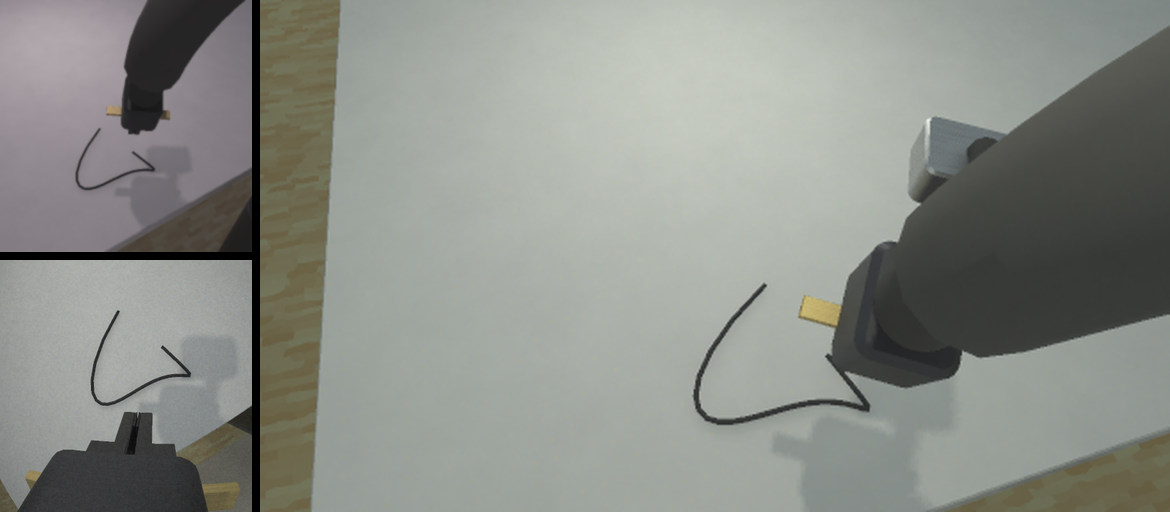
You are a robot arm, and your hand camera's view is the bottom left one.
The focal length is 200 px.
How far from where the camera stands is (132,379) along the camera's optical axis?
0.33 meters

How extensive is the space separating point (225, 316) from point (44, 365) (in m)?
0.34

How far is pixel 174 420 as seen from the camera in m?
0.31

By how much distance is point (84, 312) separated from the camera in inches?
13.78

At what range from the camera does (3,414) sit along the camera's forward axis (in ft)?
1.25

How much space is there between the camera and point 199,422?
303mm

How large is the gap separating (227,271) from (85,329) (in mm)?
289

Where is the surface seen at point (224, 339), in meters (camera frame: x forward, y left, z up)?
(0.299, -0.161, 0.078)

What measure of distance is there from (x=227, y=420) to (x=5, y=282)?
0.58 meters

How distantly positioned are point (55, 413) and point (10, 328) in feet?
0.72

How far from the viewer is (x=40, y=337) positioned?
0.37m

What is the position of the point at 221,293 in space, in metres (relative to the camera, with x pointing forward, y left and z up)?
(0.301, -0.165, 0.165)

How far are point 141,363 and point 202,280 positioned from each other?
189 millimetres

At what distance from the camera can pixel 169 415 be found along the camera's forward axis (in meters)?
0.31

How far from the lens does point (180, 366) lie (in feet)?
1.03

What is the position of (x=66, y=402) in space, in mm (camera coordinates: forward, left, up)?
(350, 108, -29)

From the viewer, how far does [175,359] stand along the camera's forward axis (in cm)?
31.0
